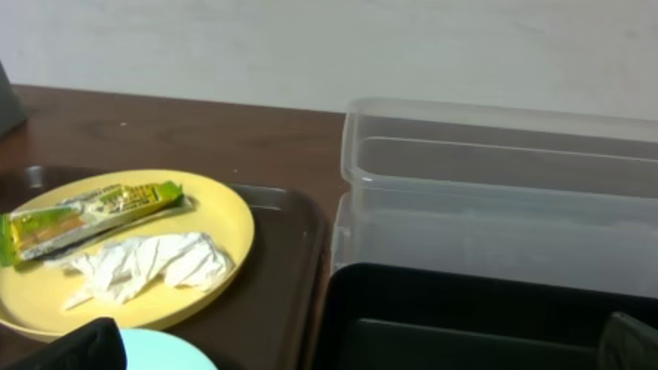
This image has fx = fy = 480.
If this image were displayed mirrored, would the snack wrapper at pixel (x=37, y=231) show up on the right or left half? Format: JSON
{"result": "right"}
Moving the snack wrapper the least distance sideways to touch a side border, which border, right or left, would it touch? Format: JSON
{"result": "left"}
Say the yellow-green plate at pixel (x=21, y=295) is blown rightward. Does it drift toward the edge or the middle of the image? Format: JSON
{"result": "the middle"}
